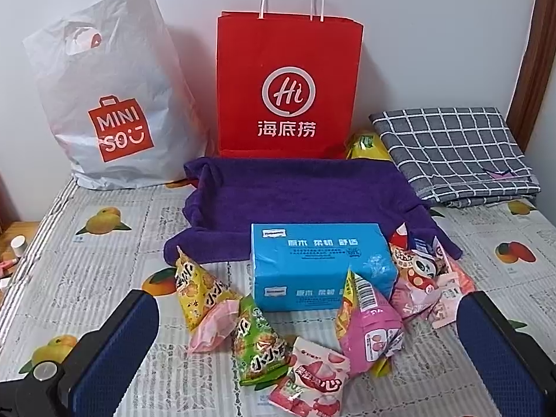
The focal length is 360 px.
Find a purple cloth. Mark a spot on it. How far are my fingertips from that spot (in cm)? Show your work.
Where the fingertips would meet: at (307, 285), depth: about 13.1 cm
Purple cloth: at (238, 195), depth: about 55.9 cm
Forward = object depth - fingertip depth = 55.9 - 13.1 = 42.8 cm
Right of the fingertips: about -10.9 cm
Down from the fingertips: about -2.9 cm
Straight-line distance = sqrt(forward^2 + right^2 + down^2) = sqrt(42.8^2 + (-10.9)^2 + (-2.9)^2) = 44.3 cm
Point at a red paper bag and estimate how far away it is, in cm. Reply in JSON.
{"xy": [286, 71], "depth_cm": 53.0}
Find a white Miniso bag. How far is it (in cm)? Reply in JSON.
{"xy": [117, 102], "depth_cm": 46.4}
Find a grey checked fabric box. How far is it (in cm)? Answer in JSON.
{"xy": [459, 155], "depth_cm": 67.1}
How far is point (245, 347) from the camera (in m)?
0.300
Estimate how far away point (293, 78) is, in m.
0.538
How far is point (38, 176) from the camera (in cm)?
63.7
